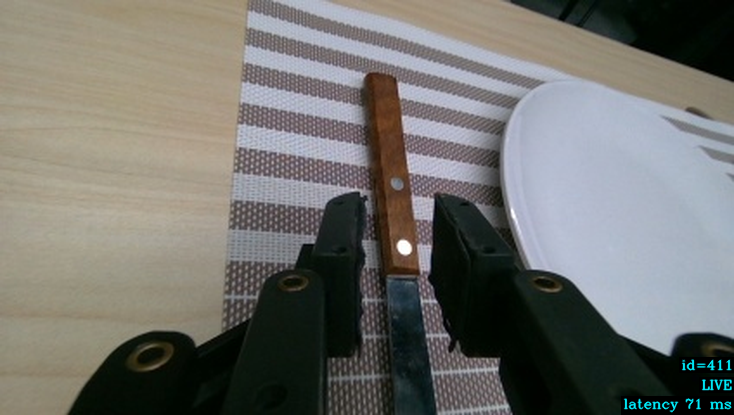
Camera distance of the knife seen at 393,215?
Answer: 14.4 centimetres.
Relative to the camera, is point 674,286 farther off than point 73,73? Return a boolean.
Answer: True
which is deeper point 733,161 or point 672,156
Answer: Point 733,161.
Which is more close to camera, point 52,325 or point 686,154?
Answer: Point 52,325.
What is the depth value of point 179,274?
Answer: 11.6 centimetres.
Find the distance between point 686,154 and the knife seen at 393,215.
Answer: 21.8 centimetres.
